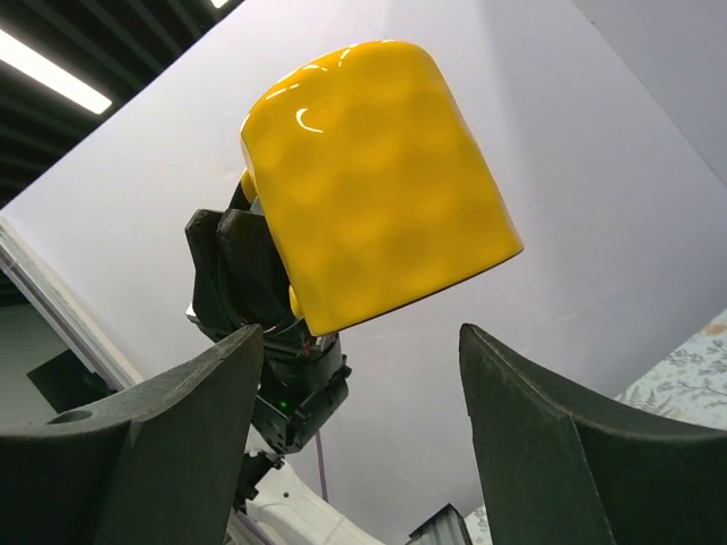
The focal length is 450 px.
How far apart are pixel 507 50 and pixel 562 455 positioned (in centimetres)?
86.3

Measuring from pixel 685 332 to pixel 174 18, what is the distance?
2829 mm

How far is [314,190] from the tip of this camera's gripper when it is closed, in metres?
0.053

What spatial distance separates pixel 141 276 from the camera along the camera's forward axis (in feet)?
2.645

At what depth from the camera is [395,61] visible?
0.475 ft

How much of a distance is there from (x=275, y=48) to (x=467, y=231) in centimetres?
78.7

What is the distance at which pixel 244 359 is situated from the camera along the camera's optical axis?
0.128 m

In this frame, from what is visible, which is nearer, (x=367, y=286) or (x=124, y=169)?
(x=367, y=286)

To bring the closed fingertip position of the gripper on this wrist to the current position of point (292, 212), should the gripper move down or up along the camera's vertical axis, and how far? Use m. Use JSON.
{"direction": "up", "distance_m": 0.042}

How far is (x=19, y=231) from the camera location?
81.2 cm

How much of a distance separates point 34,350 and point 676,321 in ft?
11.402

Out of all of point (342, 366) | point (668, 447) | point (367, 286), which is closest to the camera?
point (668, 447)

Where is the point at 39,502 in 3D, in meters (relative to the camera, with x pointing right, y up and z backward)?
(-0.039, -0.027, -0.053)

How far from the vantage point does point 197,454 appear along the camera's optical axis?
93mm

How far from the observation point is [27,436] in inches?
1.90

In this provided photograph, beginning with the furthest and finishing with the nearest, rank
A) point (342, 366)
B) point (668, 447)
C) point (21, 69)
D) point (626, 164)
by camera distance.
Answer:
point (21, 69), point (626, 164), point (342, 366), point (668, 447)

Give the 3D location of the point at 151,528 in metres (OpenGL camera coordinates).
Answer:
(-0.036, -0.043, -0.075)

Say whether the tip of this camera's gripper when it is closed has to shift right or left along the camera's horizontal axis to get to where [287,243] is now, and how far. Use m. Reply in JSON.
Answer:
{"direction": "left", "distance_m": 0.025}

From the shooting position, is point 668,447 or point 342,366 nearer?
point 668,447

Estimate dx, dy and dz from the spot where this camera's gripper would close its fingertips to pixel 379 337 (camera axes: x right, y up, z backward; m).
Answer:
(0.030, -0.088, -0.646)

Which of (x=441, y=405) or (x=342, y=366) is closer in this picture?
(x=342, y=366)

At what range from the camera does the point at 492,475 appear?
11.1cm

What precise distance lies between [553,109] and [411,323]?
1.490 feet

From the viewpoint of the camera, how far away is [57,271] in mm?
810

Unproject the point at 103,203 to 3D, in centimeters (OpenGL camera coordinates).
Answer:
(-47.5, 13.5, -80.8)

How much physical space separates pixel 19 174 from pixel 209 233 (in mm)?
2984

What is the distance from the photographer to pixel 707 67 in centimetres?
66.6
